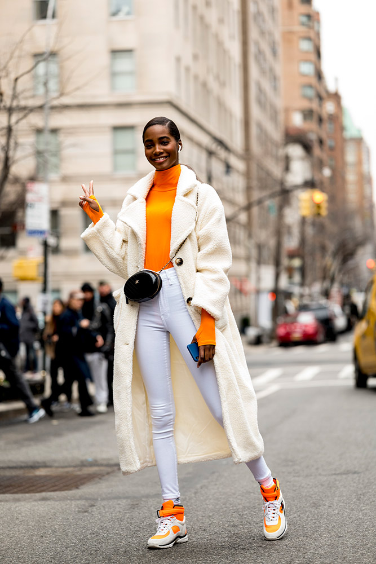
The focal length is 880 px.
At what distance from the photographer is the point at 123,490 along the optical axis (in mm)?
6613

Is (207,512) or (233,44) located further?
(233,44)

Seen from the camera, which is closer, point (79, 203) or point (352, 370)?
point (79, 203)

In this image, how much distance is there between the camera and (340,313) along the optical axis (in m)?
50.7

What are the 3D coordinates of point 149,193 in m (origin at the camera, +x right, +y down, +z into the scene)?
(-0.21, -0.48, 4.80)

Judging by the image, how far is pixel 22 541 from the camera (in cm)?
484

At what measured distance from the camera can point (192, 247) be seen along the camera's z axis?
4.59m

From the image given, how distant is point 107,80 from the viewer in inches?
1497

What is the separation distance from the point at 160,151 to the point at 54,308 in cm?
1073

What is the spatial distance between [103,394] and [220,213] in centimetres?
889

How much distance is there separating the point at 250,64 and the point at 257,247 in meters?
14.6

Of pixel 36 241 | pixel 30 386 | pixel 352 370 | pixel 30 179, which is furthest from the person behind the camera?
pixel 36 241

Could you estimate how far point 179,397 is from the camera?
15.4ft

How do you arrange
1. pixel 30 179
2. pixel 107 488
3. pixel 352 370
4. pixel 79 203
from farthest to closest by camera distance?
1. pixel 30 179
2. pixel 352 370
3. pixel 107 488
4. pixel 79 203

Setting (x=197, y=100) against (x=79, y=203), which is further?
(x=197, y=100)

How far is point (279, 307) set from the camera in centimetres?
6072

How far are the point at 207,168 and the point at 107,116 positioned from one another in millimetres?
7497

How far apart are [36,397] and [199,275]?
11.1 m

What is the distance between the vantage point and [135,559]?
4324 millimetres

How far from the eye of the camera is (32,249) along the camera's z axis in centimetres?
2231

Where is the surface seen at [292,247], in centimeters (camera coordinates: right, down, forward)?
(893, -297, 7562)

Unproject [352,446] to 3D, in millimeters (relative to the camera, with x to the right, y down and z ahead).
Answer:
(1544, 1546, 8312)

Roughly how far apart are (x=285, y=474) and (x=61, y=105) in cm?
1090
